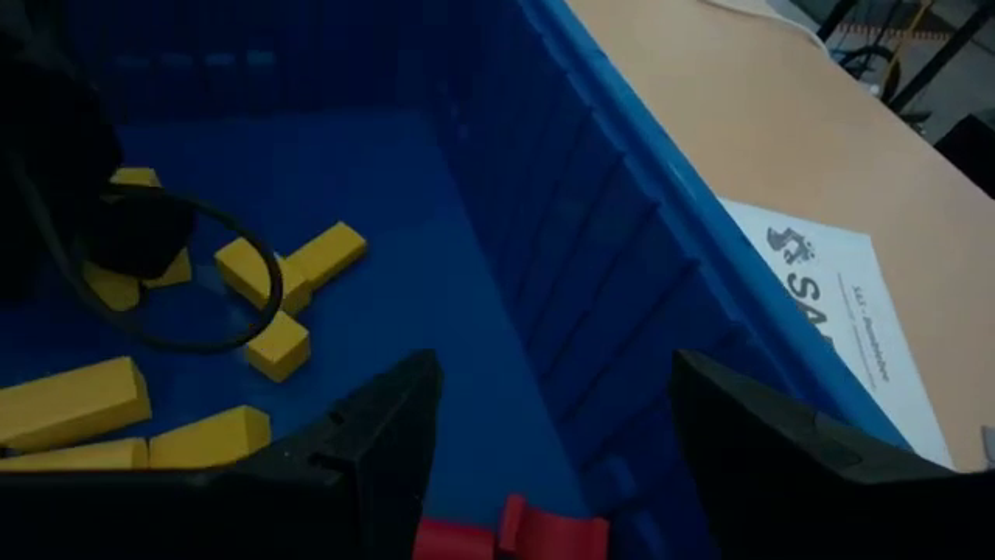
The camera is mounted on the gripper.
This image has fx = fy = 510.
Would the jaws have to travel up or down in the wrist-cam image to be aimed directly at the blue bin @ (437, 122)?
=> Move the hand up.
what move, relative to the hand itself, reaches the yellow block @ (81, 403)
I need it in millimeters. A rough figure will do.
=> Move 242 millimeters to the left, 104 millimeters down and 136 millimeters forward.
I'm aiming for the yellow cube @ (336, 248): left or right from here?
=> I'd say left.
Tell me the along-axis distance from the gripper's tips to the blue bin. I need it in millimeters. A rough figure will do.
=> Looks like 414 millimeters.
